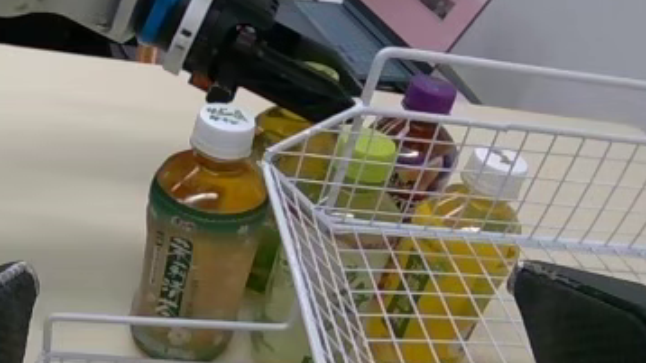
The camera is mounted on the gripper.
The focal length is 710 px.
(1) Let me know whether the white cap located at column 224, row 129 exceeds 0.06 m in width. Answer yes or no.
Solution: No.
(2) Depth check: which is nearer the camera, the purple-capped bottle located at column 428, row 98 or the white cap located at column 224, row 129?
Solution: white cap
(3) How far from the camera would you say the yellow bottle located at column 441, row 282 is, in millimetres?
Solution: 361
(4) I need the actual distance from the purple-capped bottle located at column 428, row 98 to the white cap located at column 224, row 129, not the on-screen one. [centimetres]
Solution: 13.0
